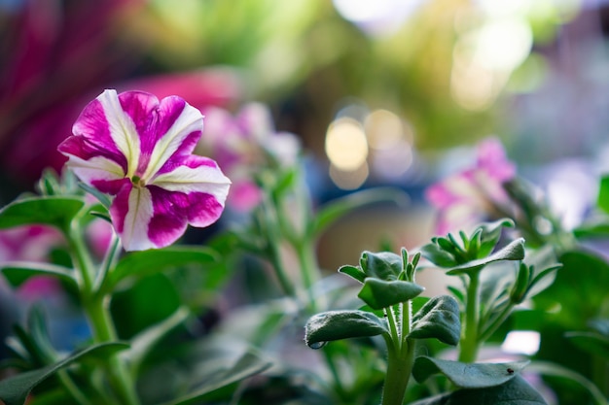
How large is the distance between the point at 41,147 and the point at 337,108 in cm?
66

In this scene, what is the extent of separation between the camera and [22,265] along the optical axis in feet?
1.17

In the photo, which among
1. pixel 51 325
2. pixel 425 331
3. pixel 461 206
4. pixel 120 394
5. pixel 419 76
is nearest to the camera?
pixel 425 331

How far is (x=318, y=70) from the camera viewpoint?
4.57ft

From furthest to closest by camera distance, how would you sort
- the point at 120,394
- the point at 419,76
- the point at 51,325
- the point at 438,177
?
the point at 419,76 > the point at 438,177 > the point at 51,325 > the point at 120,394

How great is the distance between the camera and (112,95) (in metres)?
0.28

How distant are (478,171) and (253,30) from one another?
2.95ft

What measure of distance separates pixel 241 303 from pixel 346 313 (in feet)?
2.20

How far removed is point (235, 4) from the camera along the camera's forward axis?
125 cm

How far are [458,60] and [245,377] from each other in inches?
45.7

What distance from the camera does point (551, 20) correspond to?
4.72 ft

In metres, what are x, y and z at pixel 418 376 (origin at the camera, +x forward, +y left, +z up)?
(0.28, -0.05, -0.08)

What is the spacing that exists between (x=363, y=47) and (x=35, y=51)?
2.14 ft

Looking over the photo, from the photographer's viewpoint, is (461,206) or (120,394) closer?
(120,394)

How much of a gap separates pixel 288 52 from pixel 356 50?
0.53 feet

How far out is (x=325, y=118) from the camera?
1417mm

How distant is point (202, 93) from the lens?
3.02 ft

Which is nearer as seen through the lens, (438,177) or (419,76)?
(438,177)

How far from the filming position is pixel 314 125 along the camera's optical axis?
1.43 meters

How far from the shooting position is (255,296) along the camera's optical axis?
2.15 ft

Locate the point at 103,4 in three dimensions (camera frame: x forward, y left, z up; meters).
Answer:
(1.08, 0.33, 0.33)

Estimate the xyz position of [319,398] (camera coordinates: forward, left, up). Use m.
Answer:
(0.41, -0.01, -0.12)

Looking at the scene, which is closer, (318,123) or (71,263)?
(71,263)
